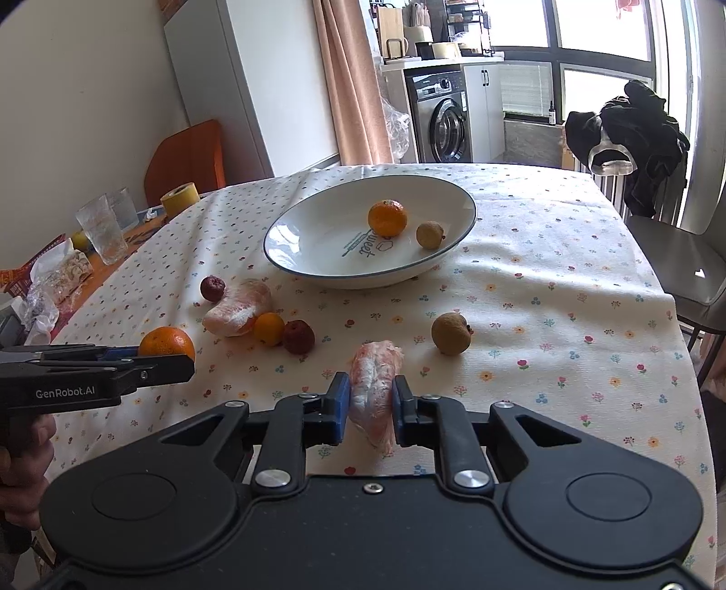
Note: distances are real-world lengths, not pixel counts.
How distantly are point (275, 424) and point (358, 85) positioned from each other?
1396mm

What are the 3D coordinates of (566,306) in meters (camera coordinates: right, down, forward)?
(0.148, 0.005, 0.229)

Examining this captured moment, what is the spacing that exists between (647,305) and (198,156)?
4.460 ft

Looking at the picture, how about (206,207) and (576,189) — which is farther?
(206,207)

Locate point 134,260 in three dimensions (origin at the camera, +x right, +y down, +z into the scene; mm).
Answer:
(-397, -65, 459)

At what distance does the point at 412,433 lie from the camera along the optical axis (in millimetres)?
91

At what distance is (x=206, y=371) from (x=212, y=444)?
0.209m

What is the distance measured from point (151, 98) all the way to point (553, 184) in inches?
60.19

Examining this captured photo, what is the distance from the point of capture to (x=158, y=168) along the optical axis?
3.745ft

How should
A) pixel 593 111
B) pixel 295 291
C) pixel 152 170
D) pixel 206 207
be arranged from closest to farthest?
pixel 295 291, pixel 206 207, pixel 593 111, pixel 152 170

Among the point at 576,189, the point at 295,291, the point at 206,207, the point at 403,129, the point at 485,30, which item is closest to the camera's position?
the point at 295,291

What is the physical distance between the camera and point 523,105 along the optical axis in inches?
88.97

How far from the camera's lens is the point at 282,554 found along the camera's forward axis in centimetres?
3.8

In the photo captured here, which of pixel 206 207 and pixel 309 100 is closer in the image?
pixel 206 207

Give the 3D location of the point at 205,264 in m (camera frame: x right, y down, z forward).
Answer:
(-0.207, -0.043, 0.380)

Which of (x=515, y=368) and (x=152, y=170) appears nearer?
(x=515, y=368)

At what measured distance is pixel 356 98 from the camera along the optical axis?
117.9 cm

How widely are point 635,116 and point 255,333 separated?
1195 mm

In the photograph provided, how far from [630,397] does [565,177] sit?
0.381m

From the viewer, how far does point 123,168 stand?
105.0cm

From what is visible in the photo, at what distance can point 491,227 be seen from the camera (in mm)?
336

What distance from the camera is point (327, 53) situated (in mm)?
1034

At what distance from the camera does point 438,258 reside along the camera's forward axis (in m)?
0.250
